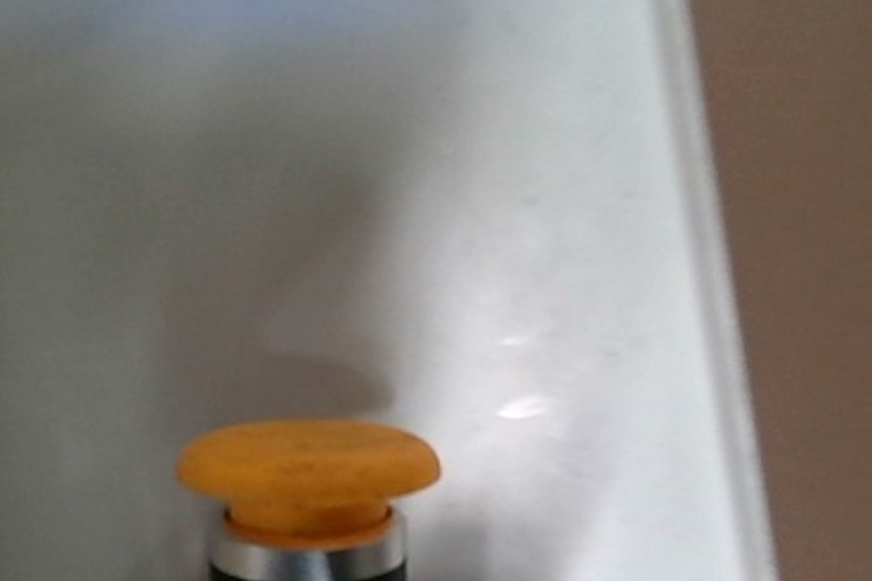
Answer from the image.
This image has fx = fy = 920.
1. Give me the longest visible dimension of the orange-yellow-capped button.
41 mm, roughly.
